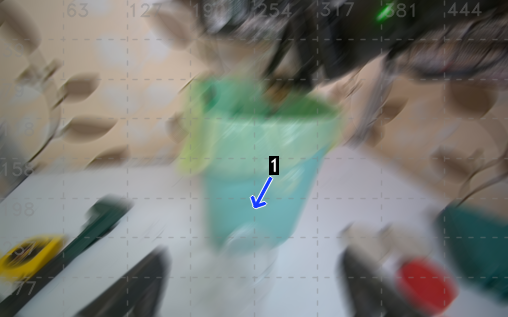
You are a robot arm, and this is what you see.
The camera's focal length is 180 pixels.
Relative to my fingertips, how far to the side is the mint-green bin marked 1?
0.3 cm right
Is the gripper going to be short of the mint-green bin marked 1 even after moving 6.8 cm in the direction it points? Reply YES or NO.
YES
